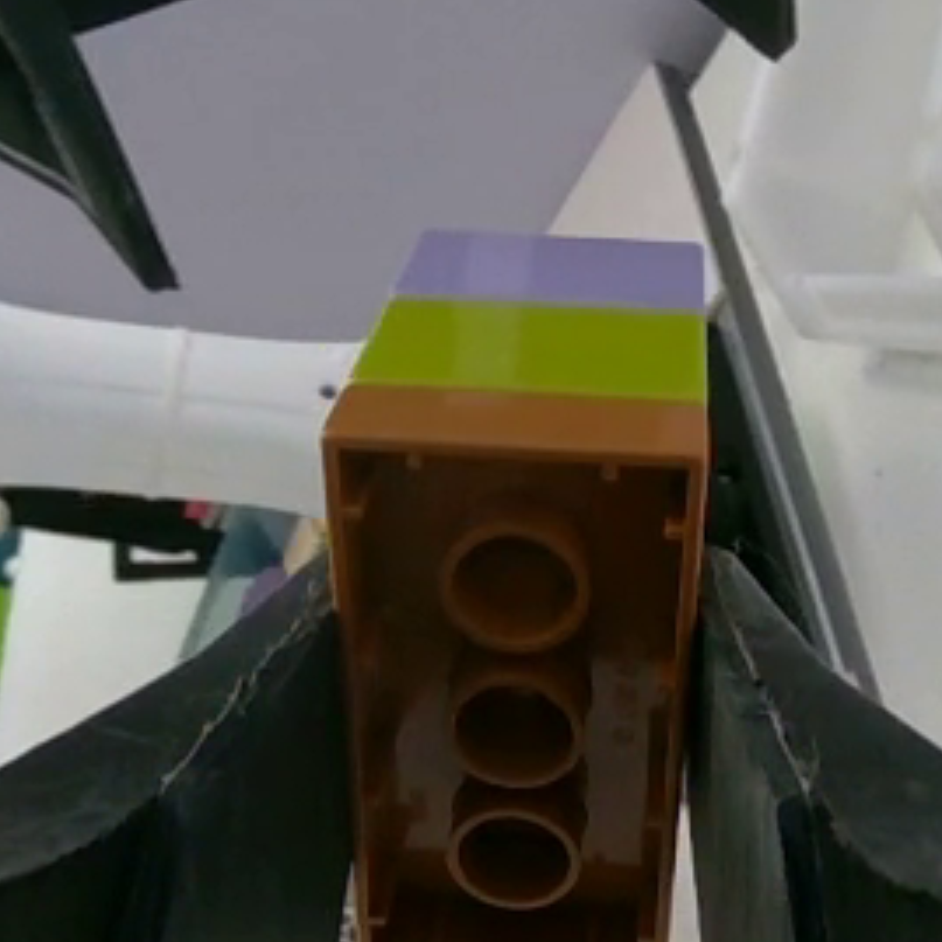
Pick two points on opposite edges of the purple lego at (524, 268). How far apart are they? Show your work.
True size ≈ 3.1 cm
Edge pixels: (412, 262), (706, 279)
Size in the image = √((706 − 412)² + (279 − 262)²) = 294 px
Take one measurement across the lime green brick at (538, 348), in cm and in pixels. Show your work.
True size ≈ 3.2 cm
Edge pixels: (371, 340), (706, 358)
Size in the image = √((706 − 371)² + (358 − 340)²) = 335 px
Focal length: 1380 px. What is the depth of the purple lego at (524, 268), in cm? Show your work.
Depth = focal length × true size ÷ size in the image = 1380 × 3.1 ÷ 294 = 14.6 cm
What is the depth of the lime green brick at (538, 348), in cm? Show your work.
Depth = focal length × true size ÷ size in the image = 1380 × 3.2 ÷ 335 = 13.2 cm
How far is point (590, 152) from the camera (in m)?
0.819
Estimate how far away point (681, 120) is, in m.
0.728
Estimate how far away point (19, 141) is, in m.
0.180
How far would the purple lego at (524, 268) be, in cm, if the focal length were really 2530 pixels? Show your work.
Depth = focal length × true size ÷ size in the image = 2530 × 3.1 ÷ 294 = 26.7 cm
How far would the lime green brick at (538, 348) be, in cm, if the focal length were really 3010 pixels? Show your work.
Depth = focal length × true size ÷ size in the image = 3010 × 3.2 ÷ 335 = 28.8 cm
